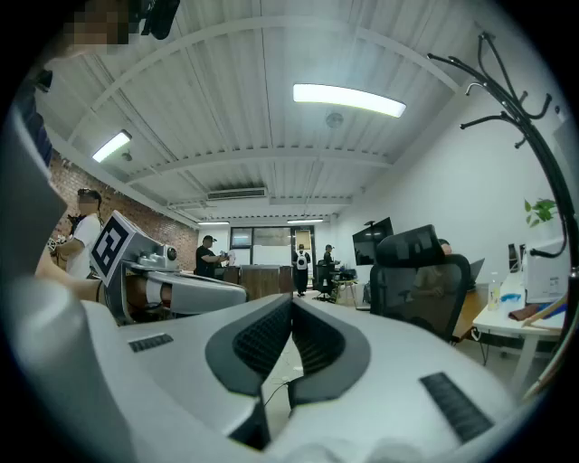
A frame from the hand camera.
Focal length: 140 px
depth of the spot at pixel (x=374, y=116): 1287 millimeters
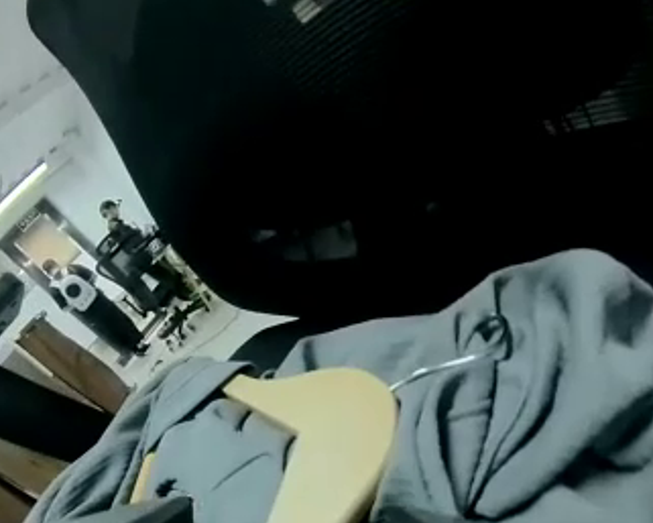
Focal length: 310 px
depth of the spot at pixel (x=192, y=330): 2452 millimeters
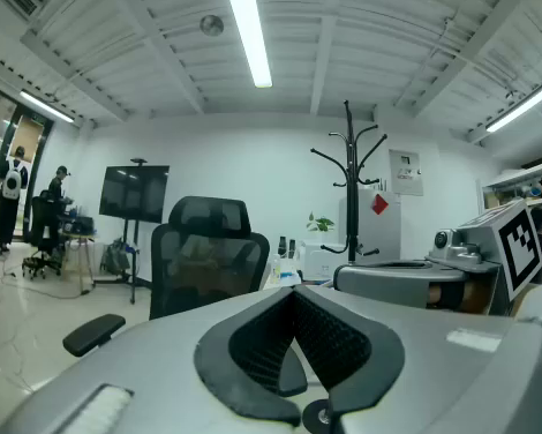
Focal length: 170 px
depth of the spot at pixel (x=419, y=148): 1640 millimeters
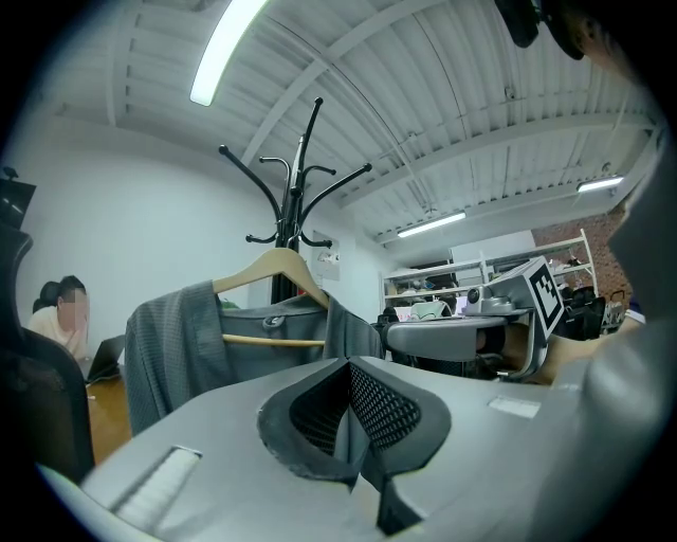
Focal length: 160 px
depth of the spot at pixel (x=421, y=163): 1463 millimeters
